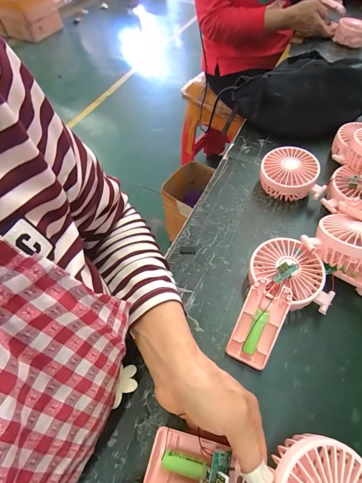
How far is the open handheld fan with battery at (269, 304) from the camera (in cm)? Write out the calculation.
Edge pixels: (296, 239), (259, 370)
Real size ~ 15.9 cm
Size in pixels = sqrt((296 - 259)**2 + (370 - 239)**2) = 136 px
Focal length ~ 260 px
Depth = focal length * real size / size in pixels = 260 * 15.9 / 136 = 30.4 cm
